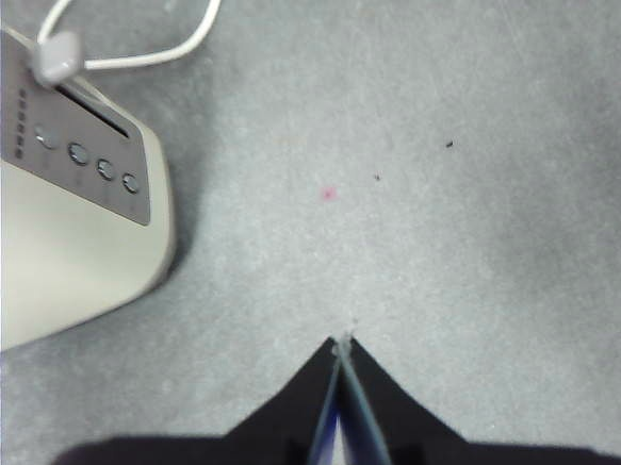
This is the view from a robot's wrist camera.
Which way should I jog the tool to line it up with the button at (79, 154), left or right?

left

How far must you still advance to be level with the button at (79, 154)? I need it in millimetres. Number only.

163

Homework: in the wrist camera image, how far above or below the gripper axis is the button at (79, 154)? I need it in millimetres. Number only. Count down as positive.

-26

